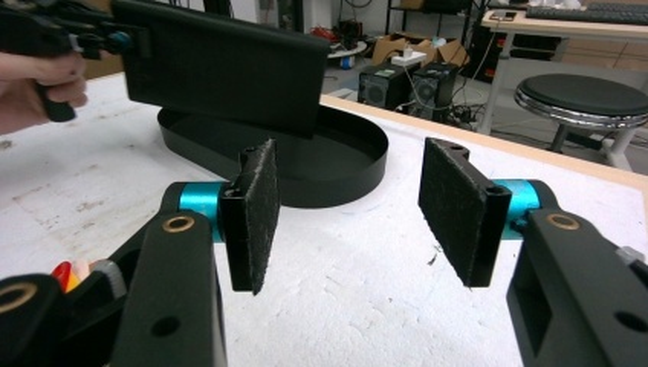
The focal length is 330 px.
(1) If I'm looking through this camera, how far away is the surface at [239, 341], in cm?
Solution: Approximately 19.4 centimeters
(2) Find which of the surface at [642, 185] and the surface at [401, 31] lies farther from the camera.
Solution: The surface at [401, 31]
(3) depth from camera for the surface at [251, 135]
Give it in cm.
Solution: Approximately 41.3 centimeters
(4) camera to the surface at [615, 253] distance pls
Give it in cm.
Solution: Approximately 6.4 centimeters
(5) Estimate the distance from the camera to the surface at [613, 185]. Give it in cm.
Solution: Approximately 32.4 centimeters
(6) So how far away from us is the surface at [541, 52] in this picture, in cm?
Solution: Approximately 210.2 centimeters
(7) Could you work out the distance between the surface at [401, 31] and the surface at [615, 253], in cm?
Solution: Approximately 355.2 centimeters
